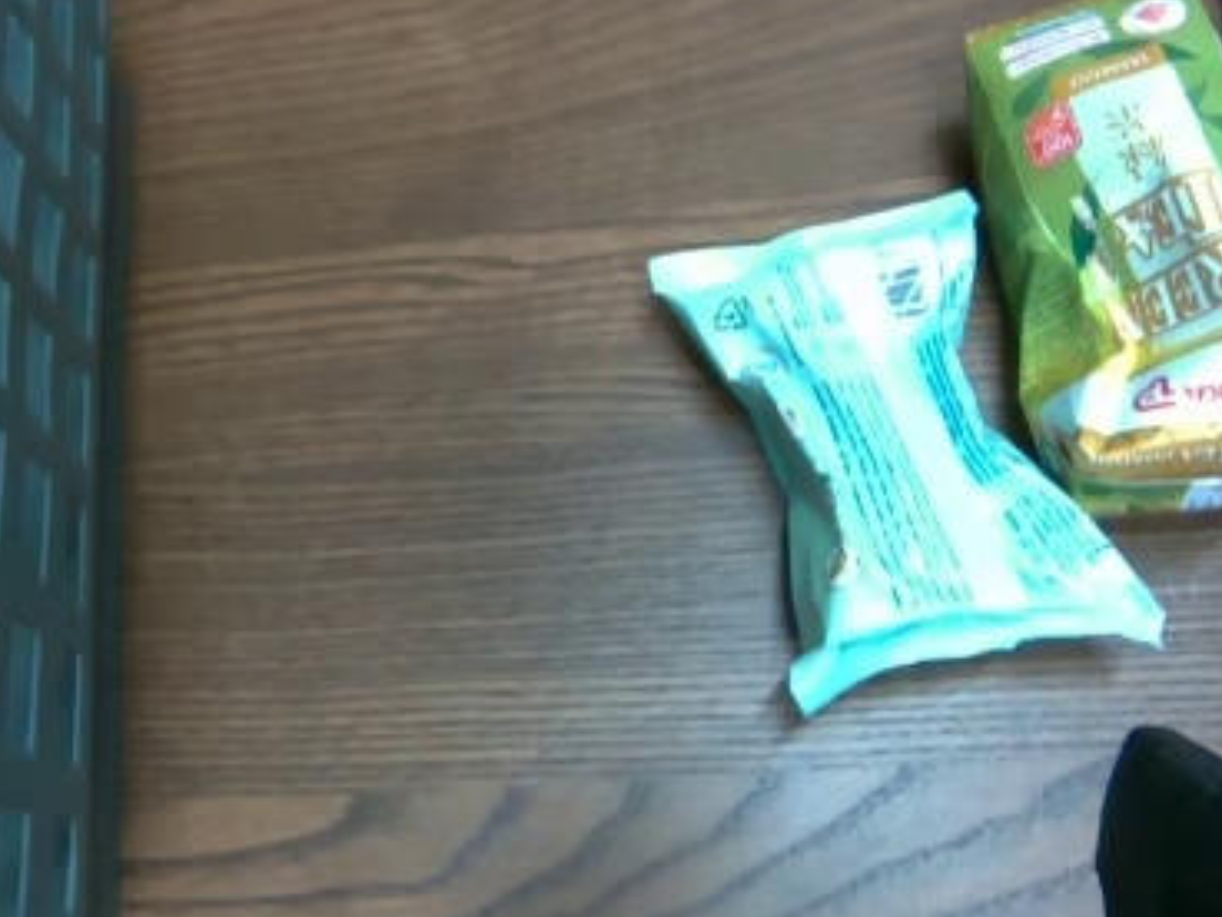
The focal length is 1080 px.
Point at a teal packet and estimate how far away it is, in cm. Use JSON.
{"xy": [958, 566], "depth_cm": 23.8}
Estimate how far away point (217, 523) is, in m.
0.312
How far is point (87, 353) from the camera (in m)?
0.287
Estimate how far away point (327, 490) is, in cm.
31.0
